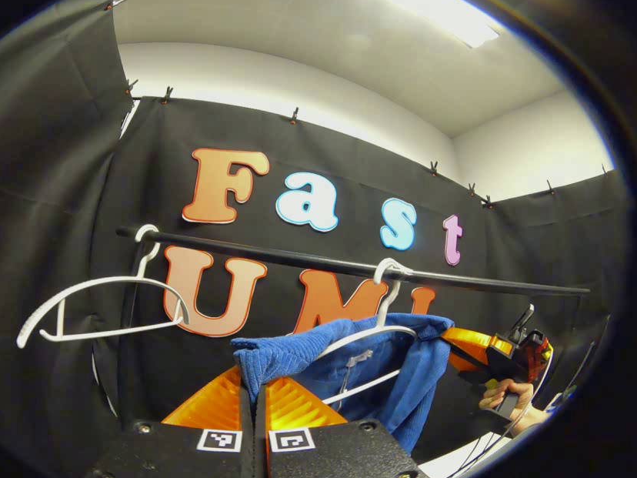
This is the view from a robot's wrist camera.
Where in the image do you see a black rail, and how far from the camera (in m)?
(303, 258), 0.288 m

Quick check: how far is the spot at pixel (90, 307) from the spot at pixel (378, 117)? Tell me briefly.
approx 1.646 m

